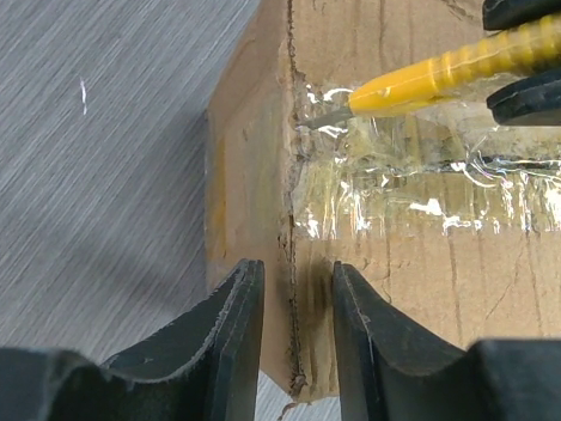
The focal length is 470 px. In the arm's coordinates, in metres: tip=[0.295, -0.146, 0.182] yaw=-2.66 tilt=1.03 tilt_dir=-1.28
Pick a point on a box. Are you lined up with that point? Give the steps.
Box: at (489, 230)
Spot straight below the gripper: (295, 271)
Offset right in the picture ≈ 0.075 m
Offset up in the picture ≈ 0.015 m
Picture right, in the arm's axes = (cos(yaw), sin(yaw)) = (cos(-2.66), sin(-2.66)) = (-0.886, -0.463)
Picture up, in the arm's axes = (-sin(yaw), cos(yaw)) = (0.463, -0.886)
Move = offset right · picture right + offset up · picture up = 0.075 · (-0.886, -0.463) + 0.015 · (0.463, -0.886) = (-0.060, -0.048) m
New position = tip + move = (0.295, -0.146) + (-0.060, -0.048) = (0.235, -0.194) m
Length of the move = √((-0.060)² + (-0.048)²) = 0.077 m
Lined up (within 0.02 m)? 0.077 ≥ 0.02, so no
